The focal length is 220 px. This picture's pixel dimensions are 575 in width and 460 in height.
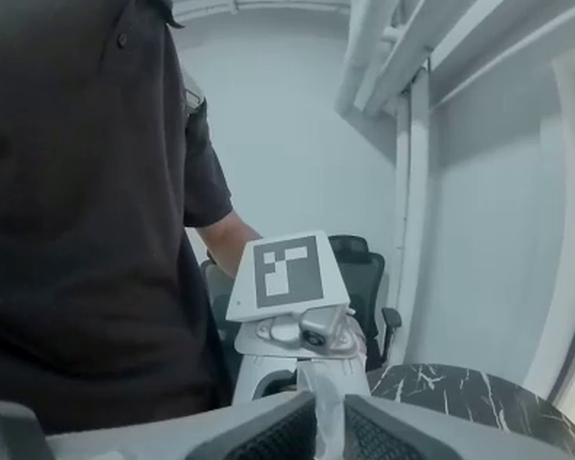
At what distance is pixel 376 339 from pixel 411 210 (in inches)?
33.51

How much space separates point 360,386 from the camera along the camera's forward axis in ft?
0.397

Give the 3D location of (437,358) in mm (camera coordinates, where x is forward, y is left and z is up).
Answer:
(844, -783, -657)

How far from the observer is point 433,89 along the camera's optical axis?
1.050 m

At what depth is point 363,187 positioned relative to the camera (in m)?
1.488

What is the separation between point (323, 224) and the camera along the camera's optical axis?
1508 millimetres

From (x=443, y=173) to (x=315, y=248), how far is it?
1.250 meters

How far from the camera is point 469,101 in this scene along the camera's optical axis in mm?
807

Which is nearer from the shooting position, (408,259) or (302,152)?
(408,259)

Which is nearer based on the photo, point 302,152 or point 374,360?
point 374,360

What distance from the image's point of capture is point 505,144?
1.930 ft

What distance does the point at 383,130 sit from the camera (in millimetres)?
1478

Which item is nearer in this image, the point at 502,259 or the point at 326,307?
the point at 326,307

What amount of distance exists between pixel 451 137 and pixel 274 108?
1.140 metres

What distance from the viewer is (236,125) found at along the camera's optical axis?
5.091ft

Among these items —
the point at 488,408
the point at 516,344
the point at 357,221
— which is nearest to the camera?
the point at 488,408

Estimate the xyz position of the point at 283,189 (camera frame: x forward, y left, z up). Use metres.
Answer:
(1.530, 0.032, 0.271)

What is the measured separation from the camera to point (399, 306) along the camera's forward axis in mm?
1009

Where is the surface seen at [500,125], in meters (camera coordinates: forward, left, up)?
(0.617, -0.790, 0.475)

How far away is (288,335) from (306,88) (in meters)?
1.753

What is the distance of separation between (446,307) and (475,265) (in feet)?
0.959

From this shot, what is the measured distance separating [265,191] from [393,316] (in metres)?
1.130

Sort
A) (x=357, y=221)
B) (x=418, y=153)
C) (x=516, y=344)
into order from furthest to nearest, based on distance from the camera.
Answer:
(x=357, y=221)
(x=418, y=153)
(x=516, y=344)
